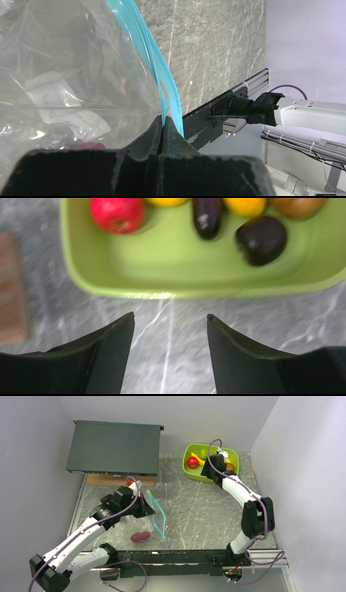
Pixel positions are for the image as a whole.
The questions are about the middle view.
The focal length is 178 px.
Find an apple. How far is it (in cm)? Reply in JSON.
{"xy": [116, 212], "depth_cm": 24.3}
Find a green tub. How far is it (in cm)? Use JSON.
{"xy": [163, 275], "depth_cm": 28.8}
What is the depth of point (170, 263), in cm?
28.7
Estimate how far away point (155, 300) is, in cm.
29.5
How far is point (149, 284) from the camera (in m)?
0.287
